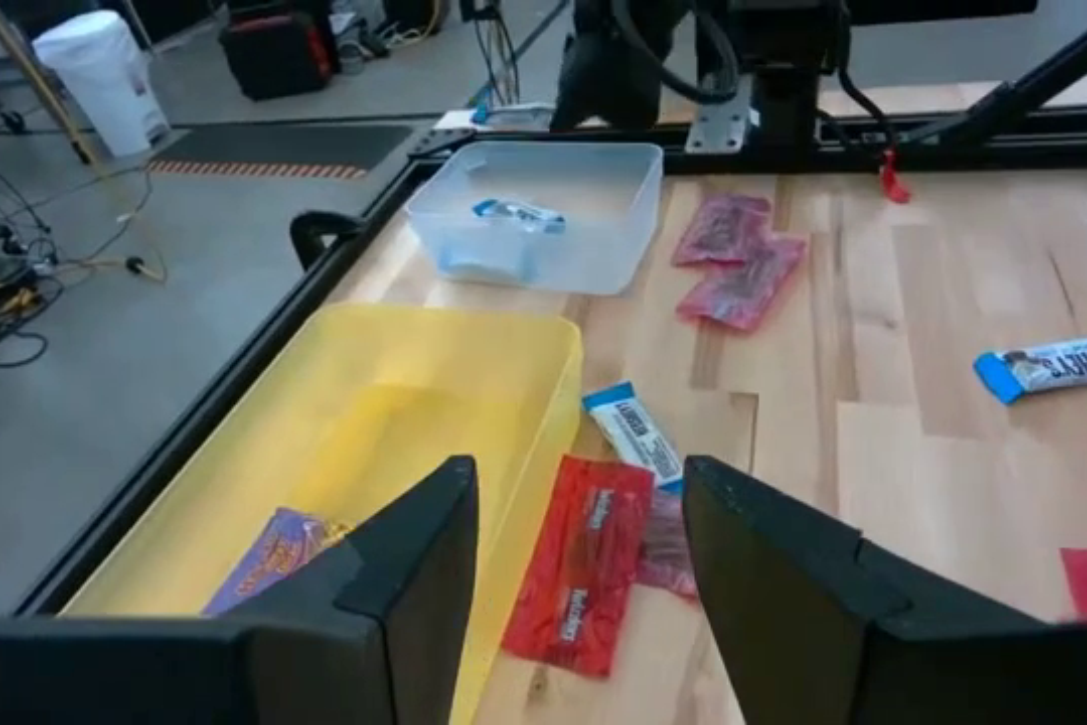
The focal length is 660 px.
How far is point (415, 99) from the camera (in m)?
3.42
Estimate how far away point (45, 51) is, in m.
3.19
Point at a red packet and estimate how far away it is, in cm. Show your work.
Pixel: (576, 564)
Edge pixels: (553, 665), (610, 462)
Size in pixels = √((610 - 553)² + (665 - 462)²) = 211 px
Real size ≈ 10.8 cm
Distance from the camera = focal length × real size / size in pixels = 660 × 10.8 / 211 = 33.8 cm
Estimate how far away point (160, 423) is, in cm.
180.6
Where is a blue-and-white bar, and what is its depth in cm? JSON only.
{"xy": [635, 436], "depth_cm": 37.8}
